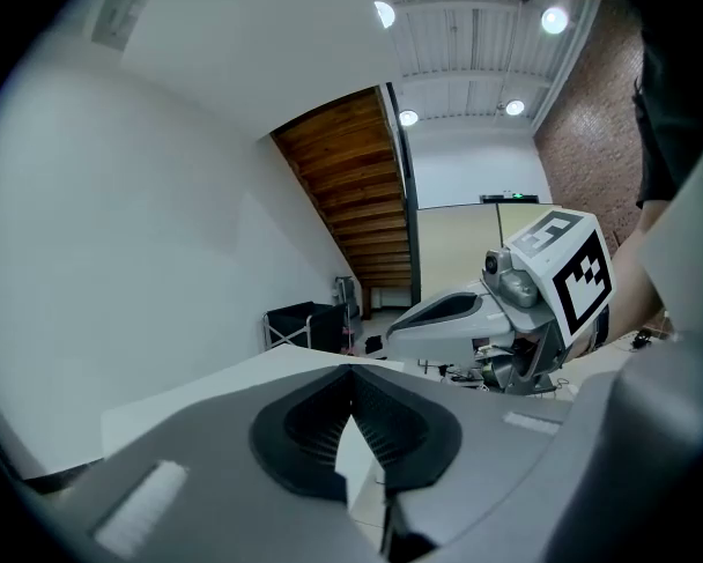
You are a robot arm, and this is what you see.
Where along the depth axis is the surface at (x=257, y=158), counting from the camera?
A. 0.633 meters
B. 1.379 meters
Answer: B
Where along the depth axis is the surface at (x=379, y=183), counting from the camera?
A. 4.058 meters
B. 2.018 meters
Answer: B
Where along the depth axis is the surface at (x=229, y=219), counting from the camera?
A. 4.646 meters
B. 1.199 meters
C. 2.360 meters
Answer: B
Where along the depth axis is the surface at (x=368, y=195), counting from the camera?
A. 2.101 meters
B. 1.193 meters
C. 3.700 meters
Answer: A
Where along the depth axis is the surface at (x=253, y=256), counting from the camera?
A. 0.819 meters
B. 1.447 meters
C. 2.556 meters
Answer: B
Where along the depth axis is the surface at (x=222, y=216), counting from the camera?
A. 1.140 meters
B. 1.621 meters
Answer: A
